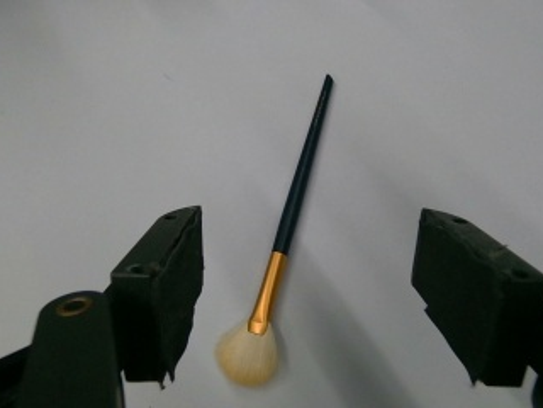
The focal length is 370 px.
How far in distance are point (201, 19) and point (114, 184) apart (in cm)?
12.7

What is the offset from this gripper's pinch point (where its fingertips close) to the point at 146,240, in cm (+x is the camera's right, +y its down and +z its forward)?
(-3.7, 0.1, -3.1)

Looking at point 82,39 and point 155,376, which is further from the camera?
point 82,39

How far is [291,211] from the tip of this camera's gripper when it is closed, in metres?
0.06

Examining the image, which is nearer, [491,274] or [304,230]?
[491,274]

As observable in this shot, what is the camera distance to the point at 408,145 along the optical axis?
186 mm

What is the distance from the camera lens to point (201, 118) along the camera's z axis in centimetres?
21.0

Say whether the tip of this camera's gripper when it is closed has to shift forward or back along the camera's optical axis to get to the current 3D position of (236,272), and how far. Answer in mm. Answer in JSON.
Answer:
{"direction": "forward", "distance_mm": 57}

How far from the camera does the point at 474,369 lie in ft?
0.24

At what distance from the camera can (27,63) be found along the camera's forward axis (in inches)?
9.76

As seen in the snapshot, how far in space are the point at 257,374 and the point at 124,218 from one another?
0.10 meters

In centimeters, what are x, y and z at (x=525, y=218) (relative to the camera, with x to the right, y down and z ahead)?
(11.4, 0.7, 16.3)

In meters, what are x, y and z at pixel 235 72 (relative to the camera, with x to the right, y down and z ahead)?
(-0.022, -0.079, 0.222)

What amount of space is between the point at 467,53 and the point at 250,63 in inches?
4.89

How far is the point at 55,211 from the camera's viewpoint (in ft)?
0.65

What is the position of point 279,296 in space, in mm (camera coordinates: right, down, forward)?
(3, 41, 163)

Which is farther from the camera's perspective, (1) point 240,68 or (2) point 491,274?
(1) point 240,68

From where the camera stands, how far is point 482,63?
202 mm

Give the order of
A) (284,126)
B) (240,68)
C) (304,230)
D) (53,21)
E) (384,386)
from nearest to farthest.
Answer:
(384,386) → (304,230) → (284,126) → (240,68) → (53,21)

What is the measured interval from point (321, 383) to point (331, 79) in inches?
6.06

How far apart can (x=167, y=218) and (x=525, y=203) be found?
160 mm

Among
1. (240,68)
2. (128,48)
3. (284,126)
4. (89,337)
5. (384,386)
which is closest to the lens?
(89,337)

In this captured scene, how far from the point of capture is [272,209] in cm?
18.1

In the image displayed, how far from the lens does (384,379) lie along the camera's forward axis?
144 mm

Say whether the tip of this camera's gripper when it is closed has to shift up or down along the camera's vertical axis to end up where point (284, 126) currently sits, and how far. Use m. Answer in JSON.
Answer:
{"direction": "up", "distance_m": 0.048}

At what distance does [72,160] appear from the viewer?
0.687 feet

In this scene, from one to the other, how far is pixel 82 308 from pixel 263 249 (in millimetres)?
112
